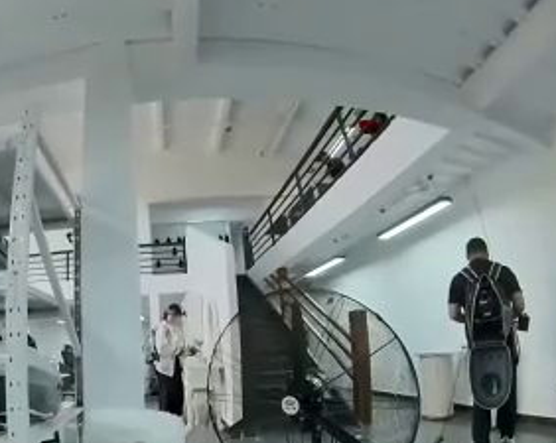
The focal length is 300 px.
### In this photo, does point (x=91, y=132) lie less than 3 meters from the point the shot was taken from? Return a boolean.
true

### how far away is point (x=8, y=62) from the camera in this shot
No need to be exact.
approximately 1.2 meters

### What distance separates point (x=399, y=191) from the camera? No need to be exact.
approximately 3.5 meters

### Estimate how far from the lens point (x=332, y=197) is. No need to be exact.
approximately 4.0 meters

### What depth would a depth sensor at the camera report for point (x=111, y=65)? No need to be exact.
approximately 1.4 meters

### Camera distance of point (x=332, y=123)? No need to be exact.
approximately 4.2 meters

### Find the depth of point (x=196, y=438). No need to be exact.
approximately 2.4 meters

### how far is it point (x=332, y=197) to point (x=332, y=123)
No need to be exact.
approximately 1.0 meters

